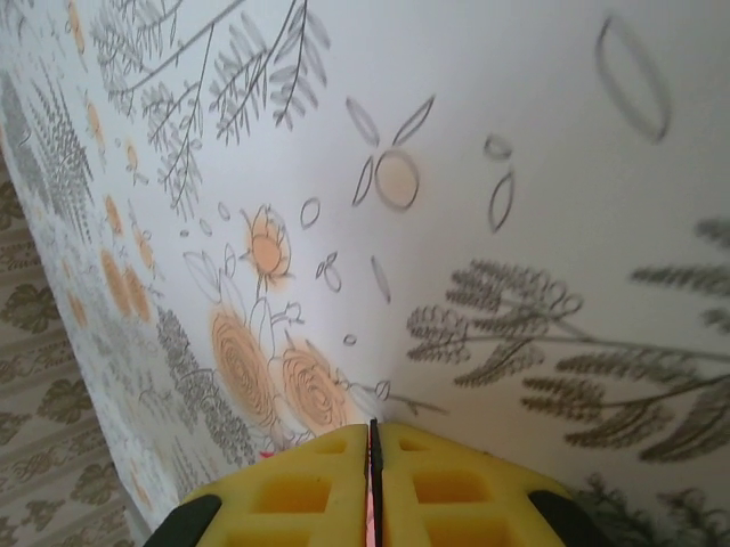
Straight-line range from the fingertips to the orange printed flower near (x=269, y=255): 1.9 inches.
